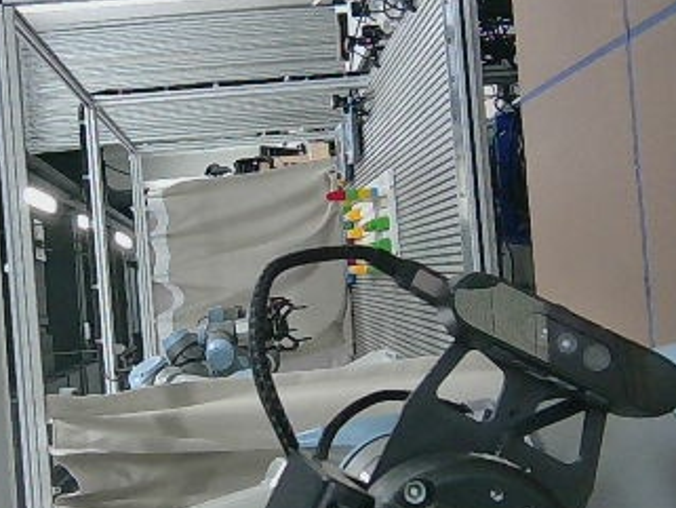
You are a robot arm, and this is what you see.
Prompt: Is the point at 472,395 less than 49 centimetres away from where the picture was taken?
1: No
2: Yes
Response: 2

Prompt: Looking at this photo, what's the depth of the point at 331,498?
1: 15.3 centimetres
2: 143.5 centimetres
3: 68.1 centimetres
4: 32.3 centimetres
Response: 4

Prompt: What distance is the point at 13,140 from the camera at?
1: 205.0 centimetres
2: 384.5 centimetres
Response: 1

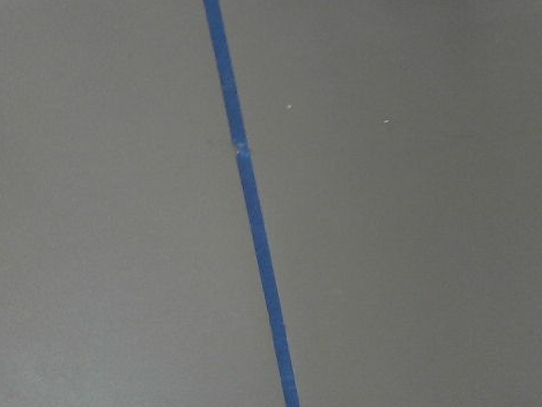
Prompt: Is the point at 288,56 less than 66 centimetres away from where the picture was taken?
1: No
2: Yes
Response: 2

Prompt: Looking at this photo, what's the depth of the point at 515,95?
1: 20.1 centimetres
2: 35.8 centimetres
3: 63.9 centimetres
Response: 2

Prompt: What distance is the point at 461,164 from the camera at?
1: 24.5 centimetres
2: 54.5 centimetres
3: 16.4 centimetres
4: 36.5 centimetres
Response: 4

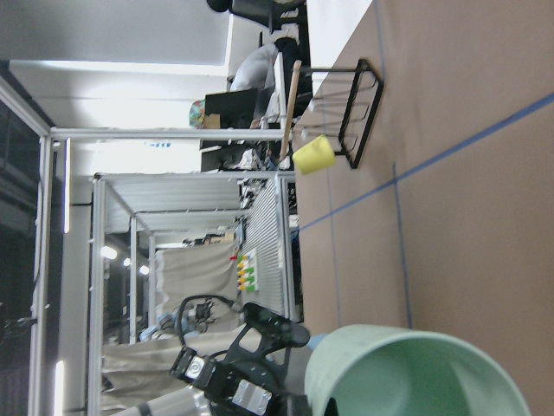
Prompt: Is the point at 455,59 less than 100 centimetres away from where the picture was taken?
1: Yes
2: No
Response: 1

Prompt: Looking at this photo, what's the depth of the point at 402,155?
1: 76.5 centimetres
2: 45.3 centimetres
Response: 1

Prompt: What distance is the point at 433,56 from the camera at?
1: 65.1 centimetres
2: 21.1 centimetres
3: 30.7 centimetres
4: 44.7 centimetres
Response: 1

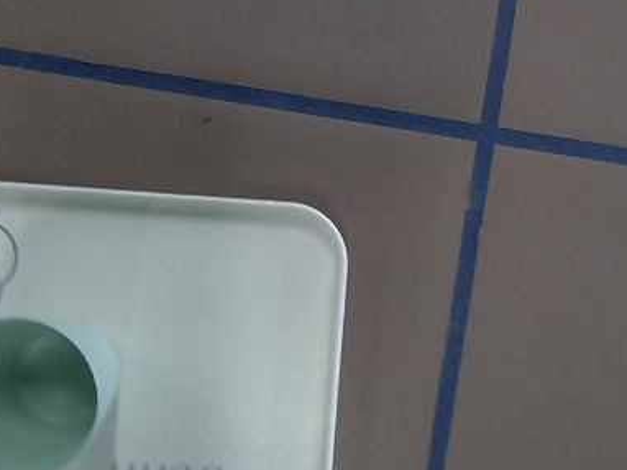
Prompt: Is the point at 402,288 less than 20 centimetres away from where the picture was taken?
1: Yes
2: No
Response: 2

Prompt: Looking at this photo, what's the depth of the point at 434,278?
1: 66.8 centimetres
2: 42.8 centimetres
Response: 2

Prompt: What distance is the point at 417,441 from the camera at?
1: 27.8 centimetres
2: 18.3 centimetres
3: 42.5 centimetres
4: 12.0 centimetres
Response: 3

